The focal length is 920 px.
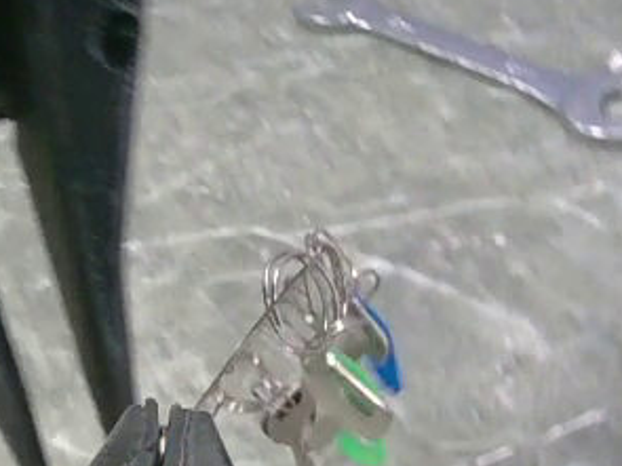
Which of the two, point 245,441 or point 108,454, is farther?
point 245,441

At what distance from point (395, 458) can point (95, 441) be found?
136mm

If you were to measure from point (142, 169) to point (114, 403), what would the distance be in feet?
1.178

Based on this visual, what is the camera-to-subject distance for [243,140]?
52.0 cm

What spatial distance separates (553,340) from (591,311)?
23 millimetres

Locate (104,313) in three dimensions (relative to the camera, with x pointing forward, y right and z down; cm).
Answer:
(16.1, -3.7, 1.4)

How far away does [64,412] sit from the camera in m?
0.419

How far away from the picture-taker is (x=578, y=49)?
0.530 meters

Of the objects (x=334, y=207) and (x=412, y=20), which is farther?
(x=412, y=20)

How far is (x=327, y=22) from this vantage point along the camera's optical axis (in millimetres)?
571

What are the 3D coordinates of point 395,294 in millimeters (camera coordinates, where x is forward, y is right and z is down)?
(439, 39, 29)

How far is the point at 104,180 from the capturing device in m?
0.153

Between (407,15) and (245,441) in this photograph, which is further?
(407,15)

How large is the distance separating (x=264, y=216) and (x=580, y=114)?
0.169 meters

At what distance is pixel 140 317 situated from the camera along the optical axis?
44.9cm

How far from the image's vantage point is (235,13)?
59.5 cm

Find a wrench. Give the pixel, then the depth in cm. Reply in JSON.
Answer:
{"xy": [479, 53], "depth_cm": 53.5}

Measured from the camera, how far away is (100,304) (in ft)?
0.525
